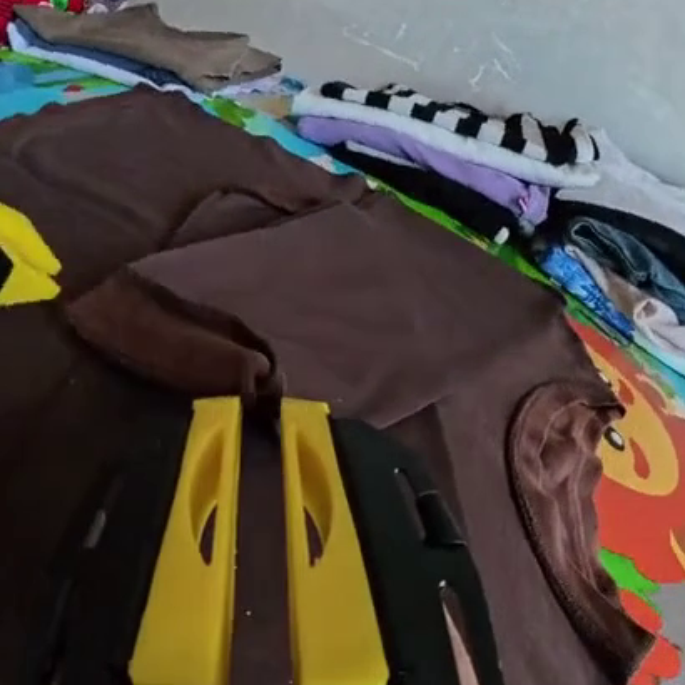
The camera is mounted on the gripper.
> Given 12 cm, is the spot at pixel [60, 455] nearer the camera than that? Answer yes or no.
No
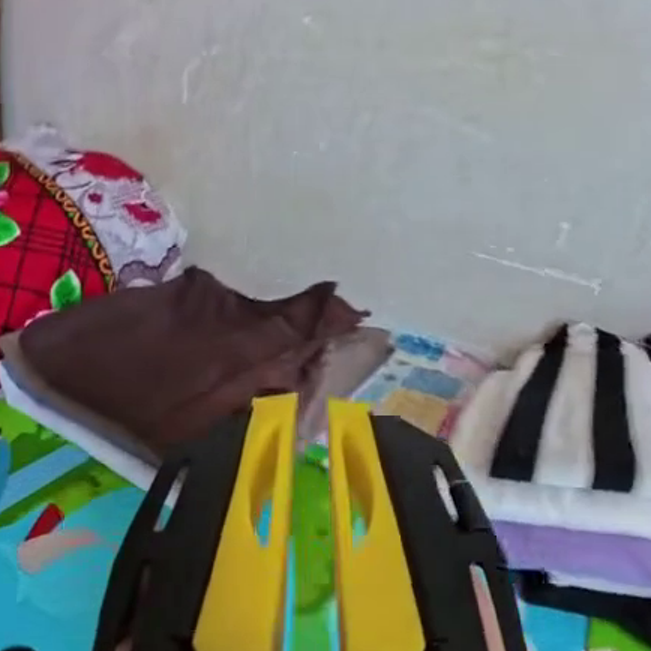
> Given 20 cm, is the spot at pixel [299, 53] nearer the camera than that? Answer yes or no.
No
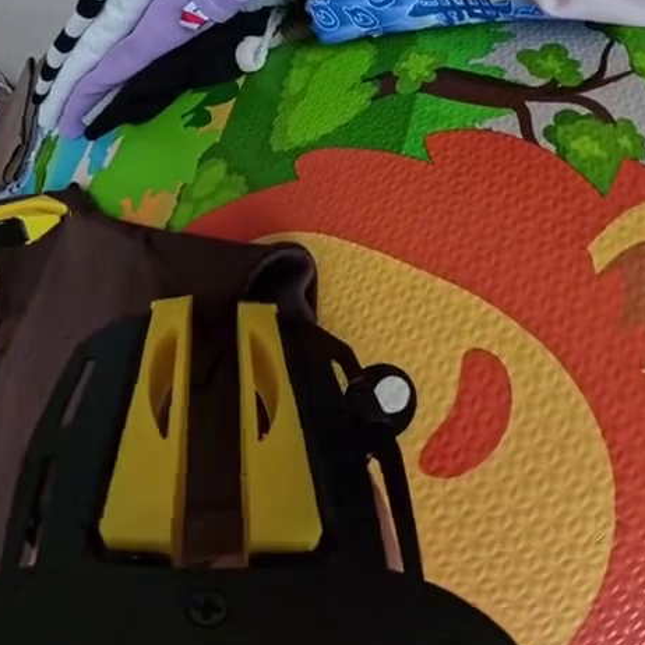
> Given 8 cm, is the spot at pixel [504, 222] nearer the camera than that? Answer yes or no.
No
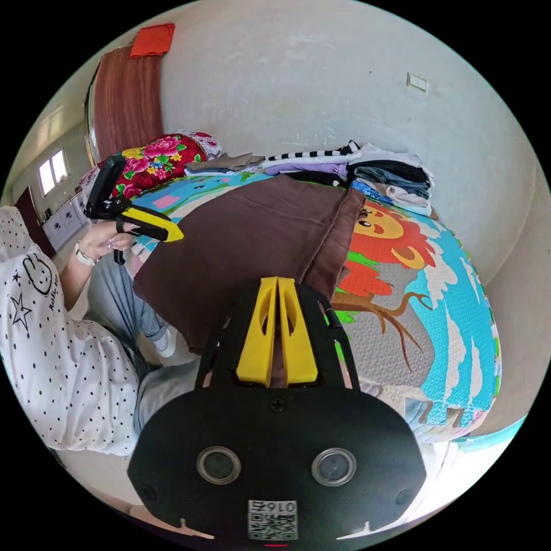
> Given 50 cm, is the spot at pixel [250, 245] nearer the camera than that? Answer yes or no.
Yes
